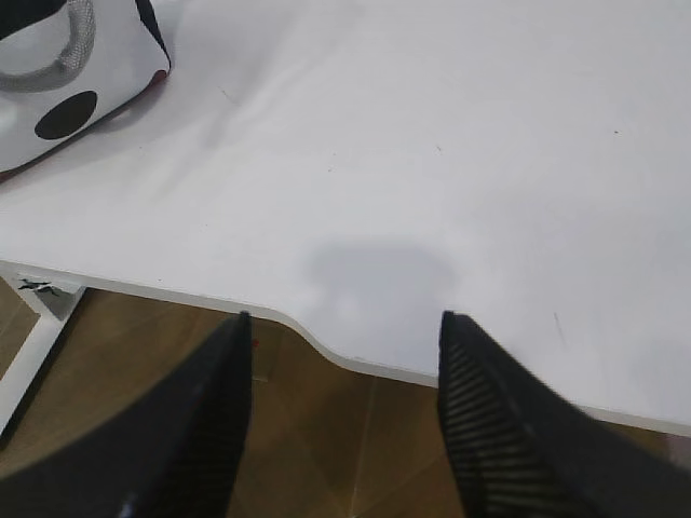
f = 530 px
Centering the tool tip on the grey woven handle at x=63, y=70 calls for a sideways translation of 17.3 cm left.
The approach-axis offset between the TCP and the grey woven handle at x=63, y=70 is 26.1 cm.
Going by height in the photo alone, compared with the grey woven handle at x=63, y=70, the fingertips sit lower.
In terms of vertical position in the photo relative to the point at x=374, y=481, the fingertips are further up.
